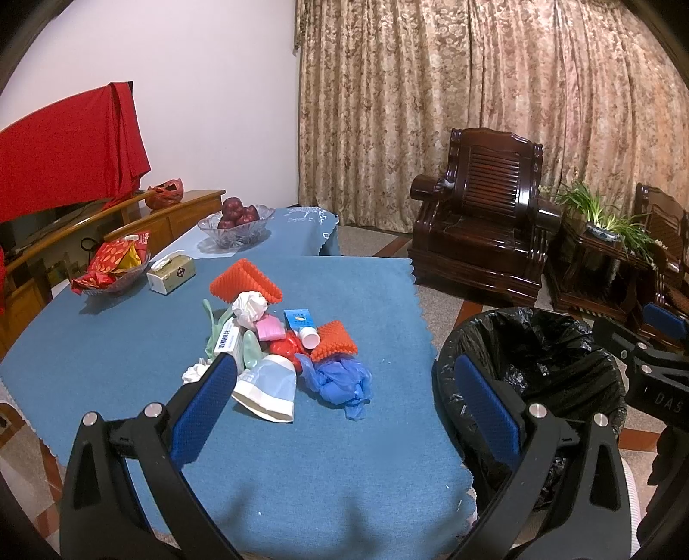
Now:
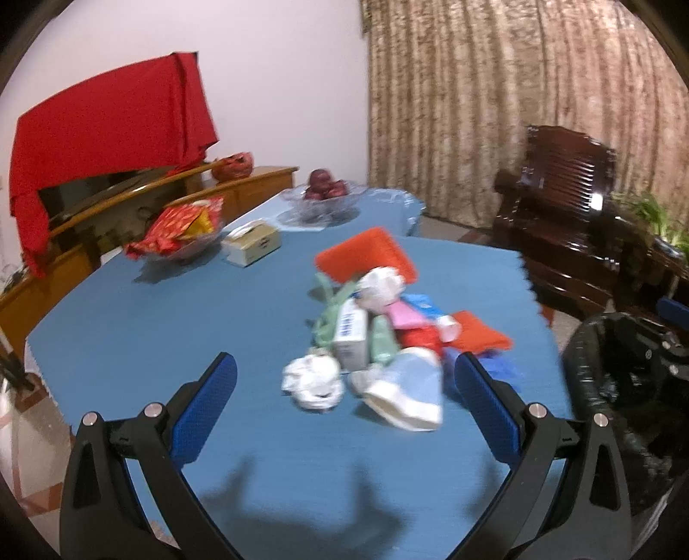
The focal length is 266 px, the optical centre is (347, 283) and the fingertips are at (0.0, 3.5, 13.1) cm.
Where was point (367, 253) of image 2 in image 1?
[238, 280]
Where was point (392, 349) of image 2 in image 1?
[258, 357]
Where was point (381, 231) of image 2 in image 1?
[246, 261]
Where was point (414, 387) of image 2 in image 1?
[269, 386]
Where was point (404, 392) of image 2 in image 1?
[260, 391]
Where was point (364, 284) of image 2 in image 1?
[234, 306]
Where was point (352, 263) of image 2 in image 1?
[230, 289]
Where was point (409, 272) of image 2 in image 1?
[272, 294]
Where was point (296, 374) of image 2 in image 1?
[188, 379]
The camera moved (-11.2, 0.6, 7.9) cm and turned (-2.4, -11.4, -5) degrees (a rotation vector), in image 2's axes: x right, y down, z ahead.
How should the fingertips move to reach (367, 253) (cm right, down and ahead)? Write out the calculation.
Same point in image 1: (238, 280)
Lens distortion: too large to triangulate
Depth ≈ 33.0 cm
Right of the camera = (x - centre x) × depth / focal length = (367 - 347) × 33.0 / 266 = 2.5 cm
Down from the camera = (y - centre y) × depth / focal length = (253 - 283) × 33.0 / 266 = -3.7 cm
Offset = (right, down, depth) - fingertips = (2.5, -3.7, 33.0) - (0.0, 3.5, 13.1) = (2.5, -7.2, 19.9) cm
Is that point where the fingertips would close? no
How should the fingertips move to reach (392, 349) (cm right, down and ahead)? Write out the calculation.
Same point in image 1: (258, 357)
Lens distortion: too large to triangulate
Depth ≈ 29.7 cm
Right of the camera ≈ 5.3 cm
Down from the camera ≈ 7.6 cm
Offset = (right, down, depth) - fingertips = (5.3, 7.6, 29.7) - (0.0, 3.5, 13.1) = (5.3, 4.1, 16.6) cm
Is that point where the fingertips would close? no
